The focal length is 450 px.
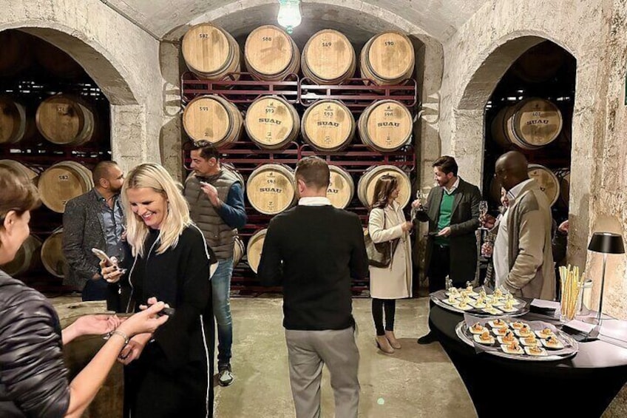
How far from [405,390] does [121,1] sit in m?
4.35

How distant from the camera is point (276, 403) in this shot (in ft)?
10.6

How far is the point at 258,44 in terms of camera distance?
5.32 m

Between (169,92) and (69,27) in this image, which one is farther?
(169,92)

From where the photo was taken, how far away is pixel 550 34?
10.4 ft

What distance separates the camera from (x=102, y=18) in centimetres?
430

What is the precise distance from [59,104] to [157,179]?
13.8 ft

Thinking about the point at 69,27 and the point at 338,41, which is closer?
the point at 69,27

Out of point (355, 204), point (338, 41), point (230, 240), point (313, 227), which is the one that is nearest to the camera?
point (313, 227)

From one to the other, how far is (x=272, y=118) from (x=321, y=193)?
3.18 m

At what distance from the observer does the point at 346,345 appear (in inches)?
90.4

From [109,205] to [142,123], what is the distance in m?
2.08

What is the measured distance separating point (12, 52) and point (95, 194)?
316cm

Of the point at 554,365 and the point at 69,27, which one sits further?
the point at 69,27

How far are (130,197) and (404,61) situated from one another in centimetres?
420

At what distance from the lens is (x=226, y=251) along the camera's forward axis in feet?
11.8

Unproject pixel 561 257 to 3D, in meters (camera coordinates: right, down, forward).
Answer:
(2.13, 0.42, 3.91)

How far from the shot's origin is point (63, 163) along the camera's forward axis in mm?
5293

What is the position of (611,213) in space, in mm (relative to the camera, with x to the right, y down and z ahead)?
(1643, 24, 2508)

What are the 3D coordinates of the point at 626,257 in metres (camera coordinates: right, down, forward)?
(1.63, 0.25, 2.37)

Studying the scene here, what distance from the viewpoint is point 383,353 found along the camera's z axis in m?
4.00

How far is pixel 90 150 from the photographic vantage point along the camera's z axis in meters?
5.80

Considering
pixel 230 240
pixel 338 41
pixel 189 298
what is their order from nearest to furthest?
pixel 189 298 < pixel 230 240 < pixel 338 41
